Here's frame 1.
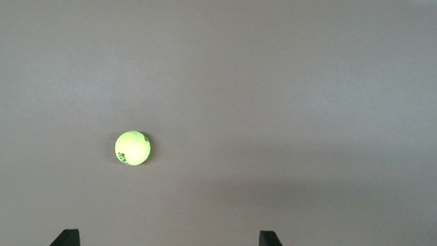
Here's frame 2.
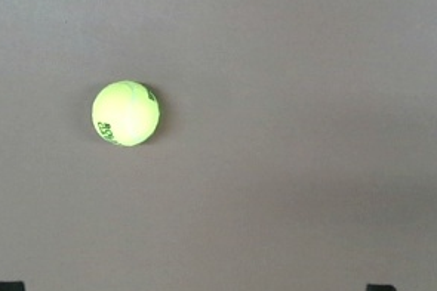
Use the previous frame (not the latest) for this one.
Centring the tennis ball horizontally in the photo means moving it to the right.
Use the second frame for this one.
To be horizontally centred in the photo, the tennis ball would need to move right.
